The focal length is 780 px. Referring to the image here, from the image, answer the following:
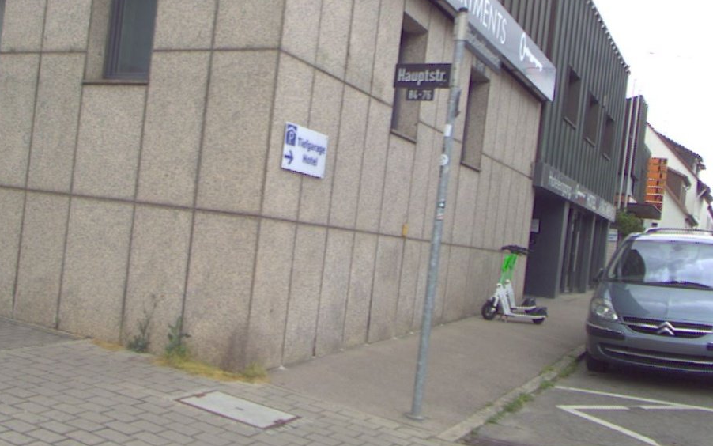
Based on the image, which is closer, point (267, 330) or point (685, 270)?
point (267, 330)

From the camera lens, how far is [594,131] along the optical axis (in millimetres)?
20657

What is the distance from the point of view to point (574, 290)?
2107 cm

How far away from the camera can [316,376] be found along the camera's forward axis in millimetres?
7241

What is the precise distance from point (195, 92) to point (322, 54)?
1256 mm

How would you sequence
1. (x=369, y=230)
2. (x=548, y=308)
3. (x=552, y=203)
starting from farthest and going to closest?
(x=552, y=203) → (x=548, y=308) → (x=369, y=230)

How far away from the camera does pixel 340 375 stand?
24.3ft

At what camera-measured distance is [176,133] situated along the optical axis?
718 cm

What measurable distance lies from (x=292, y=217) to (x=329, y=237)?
80cm

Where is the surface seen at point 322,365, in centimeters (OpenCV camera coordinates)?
(-34, 135, 762)

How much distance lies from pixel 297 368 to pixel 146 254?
5.82 feet

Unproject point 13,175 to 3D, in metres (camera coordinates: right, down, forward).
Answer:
(-3.69, -0.49, 8.07)

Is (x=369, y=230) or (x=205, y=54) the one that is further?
(x=369, y=230)

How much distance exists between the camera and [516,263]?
44.9 ft

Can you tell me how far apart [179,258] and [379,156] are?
274 cm

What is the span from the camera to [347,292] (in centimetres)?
832

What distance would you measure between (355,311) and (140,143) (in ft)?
9.67

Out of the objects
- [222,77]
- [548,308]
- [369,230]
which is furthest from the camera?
[548,308]

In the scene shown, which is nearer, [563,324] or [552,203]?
[563,324]

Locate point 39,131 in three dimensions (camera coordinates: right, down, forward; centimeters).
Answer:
(-334, -93, 796)

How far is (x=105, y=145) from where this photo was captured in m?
7.54

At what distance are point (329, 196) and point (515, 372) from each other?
303cm

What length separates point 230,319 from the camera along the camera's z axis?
6.79m
